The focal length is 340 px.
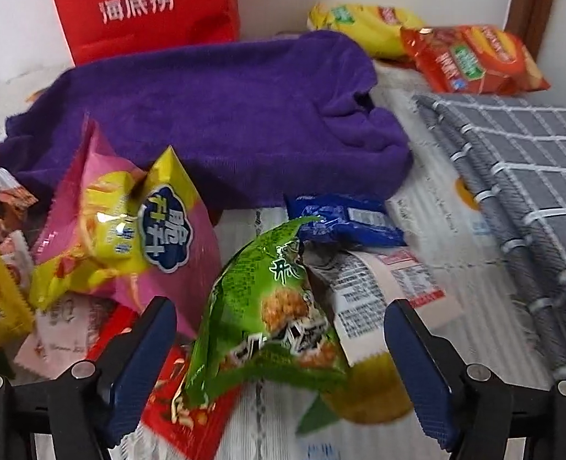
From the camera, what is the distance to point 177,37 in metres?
0.346

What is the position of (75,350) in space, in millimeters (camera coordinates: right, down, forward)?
(-100, 60, 135)

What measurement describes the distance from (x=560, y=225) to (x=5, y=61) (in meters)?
0.788

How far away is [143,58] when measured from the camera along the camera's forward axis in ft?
1.047

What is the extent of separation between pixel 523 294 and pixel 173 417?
0.195 m

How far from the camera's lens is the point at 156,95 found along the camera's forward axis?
0.313 metres

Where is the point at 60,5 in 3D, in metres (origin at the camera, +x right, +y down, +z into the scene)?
(-0.277, -0.275, 0.283)

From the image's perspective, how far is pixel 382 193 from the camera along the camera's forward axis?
210 millimetres

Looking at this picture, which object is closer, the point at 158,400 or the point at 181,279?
the point at 158,400

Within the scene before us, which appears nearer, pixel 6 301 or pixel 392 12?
pixel 6 301

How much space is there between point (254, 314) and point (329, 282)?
46 millimetres

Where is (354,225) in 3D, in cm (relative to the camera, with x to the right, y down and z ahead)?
(3.7, -0.2, 17.2)

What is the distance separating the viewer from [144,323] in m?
0.089

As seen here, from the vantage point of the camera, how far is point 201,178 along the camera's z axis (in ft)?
0.635

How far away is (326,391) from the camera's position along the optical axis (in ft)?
0.460

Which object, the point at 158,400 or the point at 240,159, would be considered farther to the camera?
the point at 240,159

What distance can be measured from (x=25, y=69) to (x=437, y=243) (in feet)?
2.223

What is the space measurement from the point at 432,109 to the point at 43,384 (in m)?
0.302

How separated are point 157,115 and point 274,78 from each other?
12.4 cm

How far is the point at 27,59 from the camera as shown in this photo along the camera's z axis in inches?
16.50

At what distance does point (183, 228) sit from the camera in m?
0.155

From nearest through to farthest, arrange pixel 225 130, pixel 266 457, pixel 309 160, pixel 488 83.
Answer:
pixel 266 457 < pixel 309 160 < pixel 225 130 < pixel 488 83

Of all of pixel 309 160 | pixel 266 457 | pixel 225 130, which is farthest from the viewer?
pixel 225 130
